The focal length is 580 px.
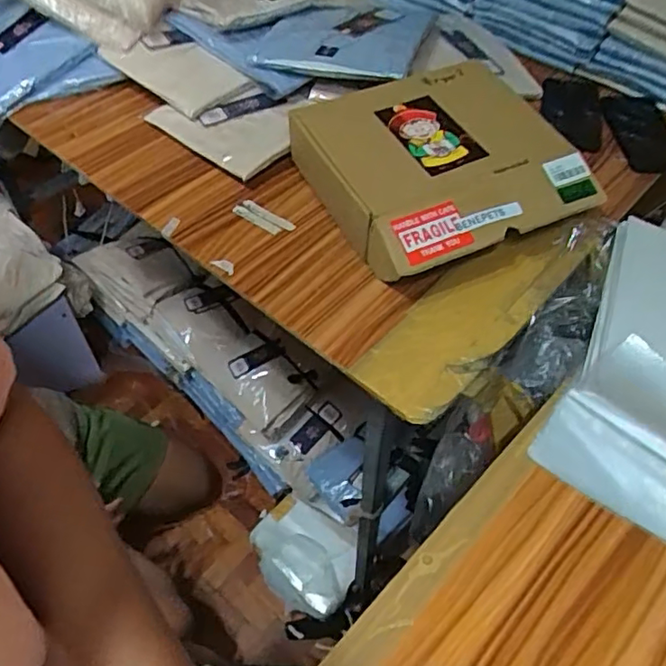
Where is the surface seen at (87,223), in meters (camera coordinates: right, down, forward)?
(-0.778, -0.348, 1.854)

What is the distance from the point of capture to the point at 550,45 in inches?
35.58

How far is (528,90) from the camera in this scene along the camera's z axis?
844 mm

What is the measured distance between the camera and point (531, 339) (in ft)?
2.264

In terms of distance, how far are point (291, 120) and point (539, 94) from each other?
391mm

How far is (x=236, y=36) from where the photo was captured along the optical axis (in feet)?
2.687

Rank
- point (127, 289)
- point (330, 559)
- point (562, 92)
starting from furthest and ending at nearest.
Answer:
point (127, 289) → point (330, 559) → point (562, 92)

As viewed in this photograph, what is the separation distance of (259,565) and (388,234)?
3.118 feet

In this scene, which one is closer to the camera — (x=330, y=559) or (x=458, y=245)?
(x=458, y=245)

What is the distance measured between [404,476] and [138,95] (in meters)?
0.705

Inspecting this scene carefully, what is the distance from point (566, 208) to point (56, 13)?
73.0 cm

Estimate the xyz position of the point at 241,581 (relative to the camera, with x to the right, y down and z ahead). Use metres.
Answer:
(-0.202, 0.548, 1.288)

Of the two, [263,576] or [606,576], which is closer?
[606,576]

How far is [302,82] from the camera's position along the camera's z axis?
0.794 m

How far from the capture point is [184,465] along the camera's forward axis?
127.0cm

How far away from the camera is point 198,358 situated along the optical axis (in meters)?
1.309

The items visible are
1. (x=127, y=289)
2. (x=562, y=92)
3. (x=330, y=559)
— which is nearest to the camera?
(x=562, y=92)

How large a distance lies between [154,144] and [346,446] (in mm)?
714

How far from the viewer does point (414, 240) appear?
58.0 centimetres

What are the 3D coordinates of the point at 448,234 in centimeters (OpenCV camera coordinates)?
(11.7, -10.0, 59.3)

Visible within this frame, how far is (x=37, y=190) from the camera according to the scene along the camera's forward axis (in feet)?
5.010

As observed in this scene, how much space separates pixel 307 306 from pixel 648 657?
1.327 feet

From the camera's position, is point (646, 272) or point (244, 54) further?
point (244, 54)
